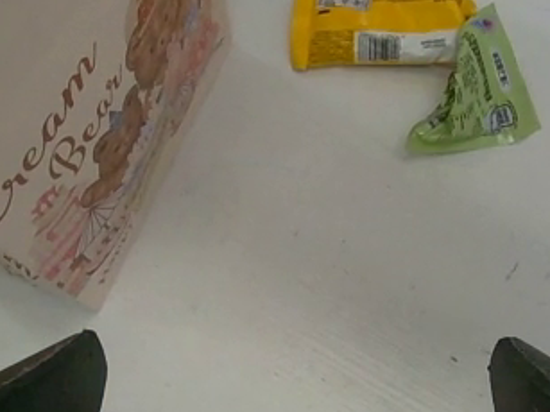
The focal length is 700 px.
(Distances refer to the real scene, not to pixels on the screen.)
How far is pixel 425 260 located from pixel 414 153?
74mm

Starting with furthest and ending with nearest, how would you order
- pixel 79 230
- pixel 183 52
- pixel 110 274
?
pixel 110 274 > pixel 183 52 > pixel 79 230

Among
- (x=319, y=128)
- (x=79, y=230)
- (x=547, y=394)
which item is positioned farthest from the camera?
(x=319, y=128)

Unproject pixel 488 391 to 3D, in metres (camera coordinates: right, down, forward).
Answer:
(0.132, 0.114, 0.417)

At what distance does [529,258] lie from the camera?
1.456 ft

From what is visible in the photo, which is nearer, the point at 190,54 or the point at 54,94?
the point at 54,94

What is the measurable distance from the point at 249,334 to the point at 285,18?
0.740ft

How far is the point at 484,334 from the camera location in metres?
0.43

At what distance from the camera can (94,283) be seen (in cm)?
41.8

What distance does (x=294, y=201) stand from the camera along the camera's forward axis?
465mm

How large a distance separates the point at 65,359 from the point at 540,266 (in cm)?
37.7

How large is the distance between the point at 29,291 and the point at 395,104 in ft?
0.88

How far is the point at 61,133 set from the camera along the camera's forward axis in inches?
11.53

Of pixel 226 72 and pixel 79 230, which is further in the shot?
pixel 226 72

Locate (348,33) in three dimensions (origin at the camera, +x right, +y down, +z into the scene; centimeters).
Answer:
(4.9, -11.4, 47.6)

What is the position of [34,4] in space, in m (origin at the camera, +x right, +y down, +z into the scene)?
(-0.077, -0.064, 0.238)

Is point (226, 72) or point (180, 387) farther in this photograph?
point (226, 72)

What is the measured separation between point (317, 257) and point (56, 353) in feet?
1.08

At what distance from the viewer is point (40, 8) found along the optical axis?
241mm

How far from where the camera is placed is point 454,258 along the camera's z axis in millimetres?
446

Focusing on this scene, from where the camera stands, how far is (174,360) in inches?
17.06

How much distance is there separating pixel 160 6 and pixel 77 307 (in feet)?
0.66

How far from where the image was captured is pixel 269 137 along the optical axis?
1.580 ft
